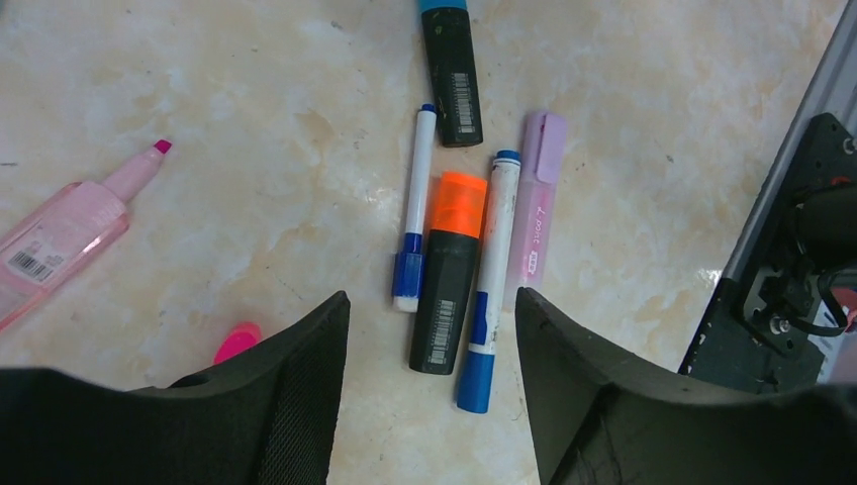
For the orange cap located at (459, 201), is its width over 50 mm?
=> No
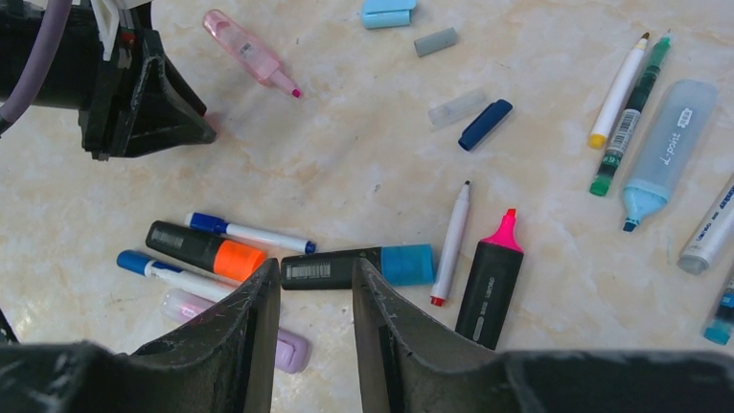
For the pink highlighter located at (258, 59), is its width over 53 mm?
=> No
